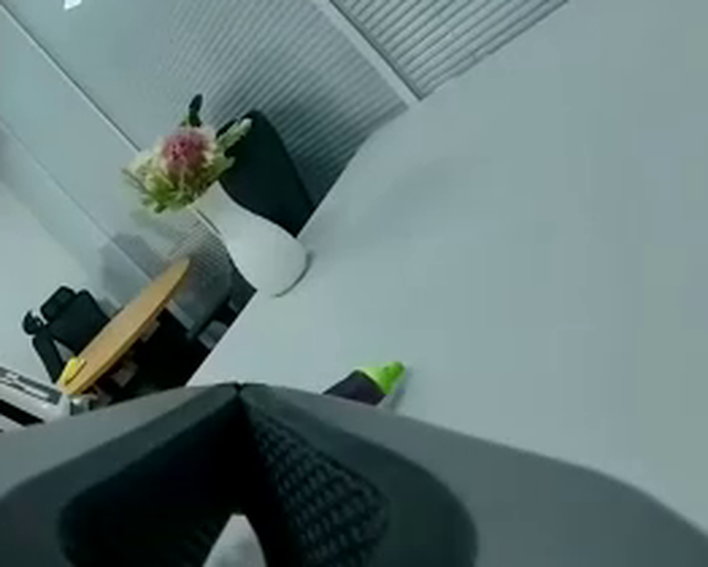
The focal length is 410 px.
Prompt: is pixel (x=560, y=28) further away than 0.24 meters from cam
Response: yes

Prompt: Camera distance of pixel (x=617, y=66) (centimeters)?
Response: 40.5 centimeters

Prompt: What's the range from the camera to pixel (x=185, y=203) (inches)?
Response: 22.3 inches

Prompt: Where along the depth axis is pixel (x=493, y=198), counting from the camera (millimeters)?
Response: 439 millimeters

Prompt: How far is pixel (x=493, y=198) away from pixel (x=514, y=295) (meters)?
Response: 0.152 meters

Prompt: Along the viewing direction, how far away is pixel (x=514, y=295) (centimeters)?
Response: 32.7 centimeters

